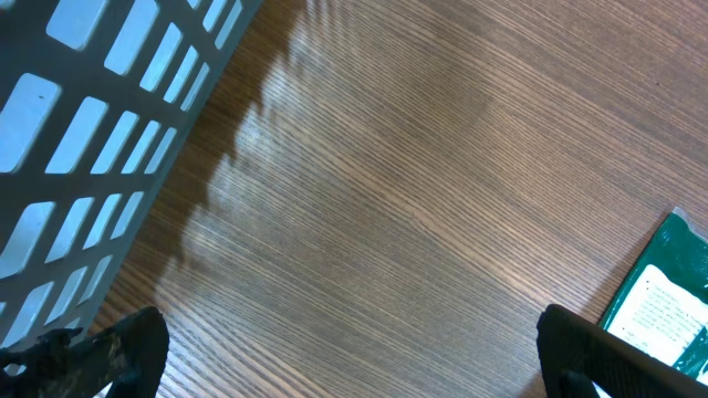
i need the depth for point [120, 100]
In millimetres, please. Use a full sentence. Relative to the camera, point [120, 100] sits at a depth of 153 mm.
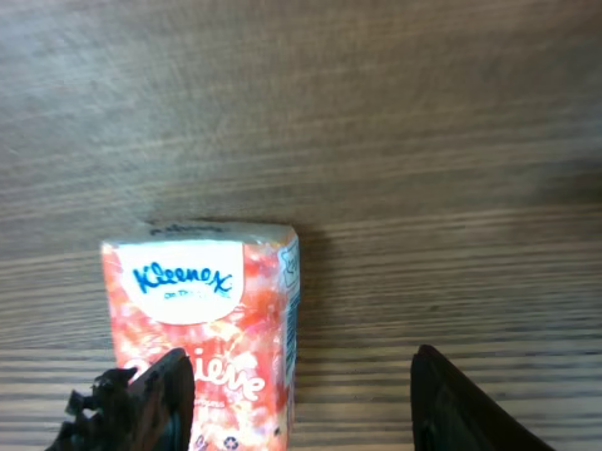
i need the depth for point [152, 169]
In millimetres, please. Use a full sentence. Relative to the camera, point [152, 169] sits at a depth of 138 mm.
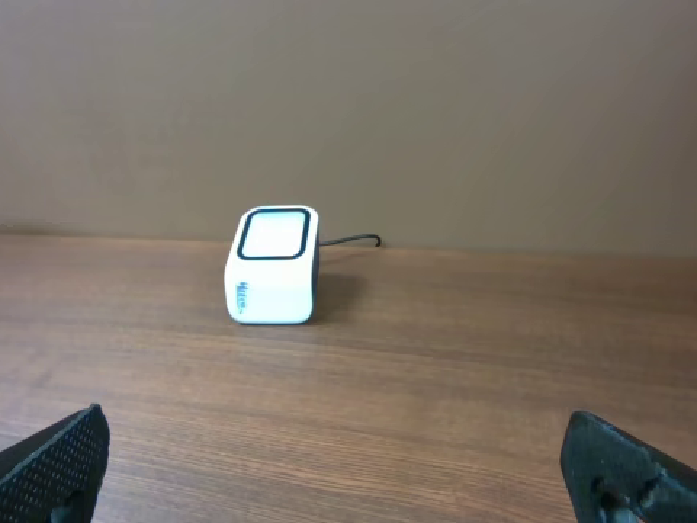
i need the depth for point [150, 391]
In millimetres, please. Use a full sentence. Relative to the camera, point [150, 391] sits at a depth of 399 mm.
